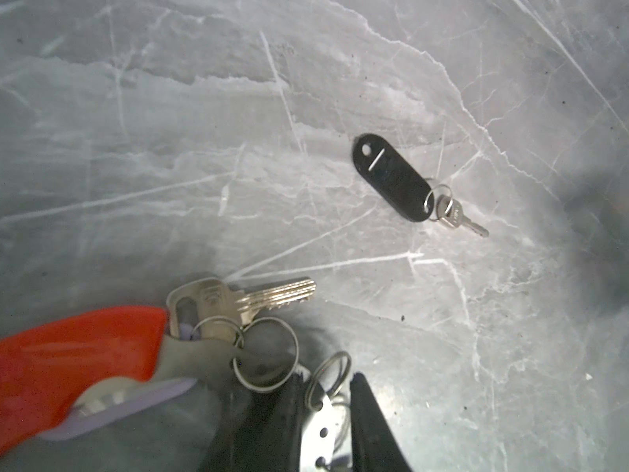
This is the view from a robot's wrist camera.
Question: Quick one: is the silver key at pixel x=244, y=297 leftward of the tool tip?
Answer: Yes.

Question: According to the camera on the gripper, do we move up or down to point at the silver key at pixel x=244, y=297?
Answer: Up.

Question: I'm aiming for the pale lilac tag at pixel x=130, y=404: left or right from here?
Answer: Left.

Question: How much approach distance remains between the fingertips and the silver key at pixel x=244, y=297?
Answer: 0.019 m.

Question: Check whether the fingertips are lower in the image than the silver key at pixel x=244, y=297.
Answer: Yes.

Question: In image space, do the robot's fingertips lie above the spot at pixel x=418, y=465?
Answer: Yes.

